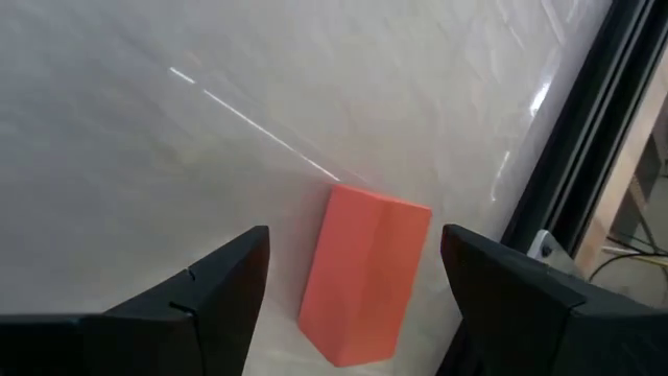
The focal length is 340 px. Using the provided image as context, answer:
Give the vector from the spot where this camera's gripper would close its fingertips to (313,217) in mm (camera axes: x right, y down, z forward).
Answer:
(-18, -5, 27)

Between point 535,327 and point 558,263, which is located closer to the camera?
point 535,327

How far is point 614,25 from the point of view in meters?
0.233

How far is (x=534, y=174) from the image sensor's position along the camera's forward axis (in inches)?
8.59

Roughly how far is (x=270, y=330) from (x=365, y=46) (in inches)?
4.72

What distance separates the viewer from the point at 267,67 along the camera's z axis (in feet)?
0.381

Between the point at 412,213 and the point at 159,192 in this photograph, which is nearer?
the point at 159,192

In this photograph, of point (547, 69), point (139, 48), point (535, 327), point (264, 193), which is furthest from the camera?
point (547, 69)

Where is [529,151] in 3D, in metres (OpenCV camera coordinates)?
(0.122, -0.020, 0.207)

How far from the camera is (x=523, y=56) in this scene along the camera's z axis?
188 mm

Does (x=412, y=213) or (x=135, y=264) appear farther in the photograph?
(x=412, y=213)

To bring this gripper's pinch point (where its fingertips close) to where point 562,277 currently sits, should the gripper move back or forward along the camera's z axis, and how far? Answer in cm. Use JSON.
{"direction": "back", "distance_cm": 3.8}

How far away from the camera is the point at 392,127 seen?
0.488 feet

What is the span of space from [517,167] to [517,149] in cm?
1.1

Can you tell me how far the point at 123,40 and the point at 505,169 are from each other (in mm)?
194

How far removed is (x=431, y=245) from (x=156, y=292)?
14.1 centimetres

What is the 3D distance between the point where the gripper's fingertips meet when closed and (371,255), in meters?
0.012

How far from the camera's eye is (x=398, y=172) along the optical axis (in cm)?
15.5

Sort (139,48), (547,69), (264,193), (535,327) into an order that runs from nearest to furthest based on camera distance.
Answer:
(535,327), (139,48), (264,193), (547,69)

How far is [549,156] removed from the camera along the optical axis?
0.726 feet

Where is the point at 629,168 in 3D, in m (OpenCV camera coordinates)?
(0.238, -0.012, 0.266)

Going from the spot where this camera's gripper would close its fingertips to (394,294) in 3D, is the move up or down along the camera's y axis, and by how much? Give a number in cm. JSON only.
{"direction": "down", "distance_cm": 2.3}

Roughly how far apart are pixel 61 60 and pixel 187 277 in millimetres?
69

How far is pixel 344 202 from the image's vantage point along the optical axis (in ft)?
0.435

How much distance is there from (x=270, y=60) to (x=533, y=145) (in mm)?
174

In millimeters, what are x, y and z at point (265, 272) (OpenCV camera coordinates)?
(-19, 25, 97)

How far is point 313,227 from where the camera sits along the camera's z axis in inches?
5.39
